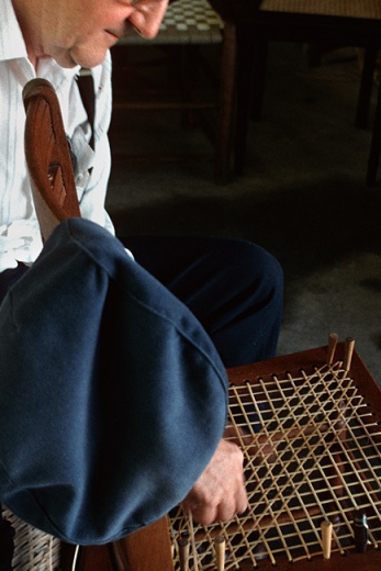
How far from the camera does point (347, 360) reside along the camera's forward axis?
1610 mm

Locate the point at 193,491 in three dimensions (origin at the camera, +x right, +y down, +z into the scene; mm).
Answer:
(3, 236, 1136)

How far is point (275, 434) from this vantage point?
1.47 m

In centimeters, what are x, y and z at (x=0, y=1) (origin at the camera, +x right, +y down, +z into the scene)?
(-27, -40, 139)

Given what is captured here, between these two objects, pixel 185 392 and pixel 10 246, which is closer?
pixel 185 392

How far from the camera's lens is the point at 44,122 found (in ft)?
3.54

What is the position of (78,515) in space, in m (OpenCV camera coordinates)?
(-0.11, 0.22, 0.92)

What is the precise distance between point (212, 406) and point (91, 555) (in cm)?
94

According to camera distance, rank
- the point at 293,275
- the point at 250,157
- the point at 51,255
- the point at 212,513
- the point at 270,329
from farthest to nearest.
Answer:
1. the point at 250,157
2. the point at 293,275
3. the point at 270,329
4. the point at 212,513
5. the point at 51,255

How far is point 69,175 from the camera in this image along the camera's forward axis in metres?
1.14

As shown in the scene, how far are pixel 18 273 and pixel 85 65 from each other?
15.4 inches

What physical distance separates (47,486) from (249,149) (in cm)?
285

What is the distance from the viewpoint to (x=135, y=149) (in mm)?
3612

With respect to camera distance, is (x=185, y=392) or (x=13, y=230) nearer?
(x=185, y=392)

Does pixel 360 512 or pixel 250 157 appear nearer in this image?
pixel 360 512

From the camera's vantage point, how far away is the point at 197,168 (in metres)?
3.50

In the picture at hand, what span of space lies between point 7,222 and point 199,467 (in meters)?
0.81

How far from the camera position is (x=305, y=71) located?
435cm

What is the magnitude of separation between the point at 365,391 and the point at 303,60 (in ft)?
10.2

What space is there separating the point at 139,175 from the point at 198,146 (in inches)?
13.1

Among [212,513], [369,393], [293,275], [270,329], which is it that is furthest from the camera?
[293,275]

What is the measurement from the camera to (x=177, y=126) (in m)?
3.83

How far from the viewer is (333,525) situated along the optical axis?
1.29 m
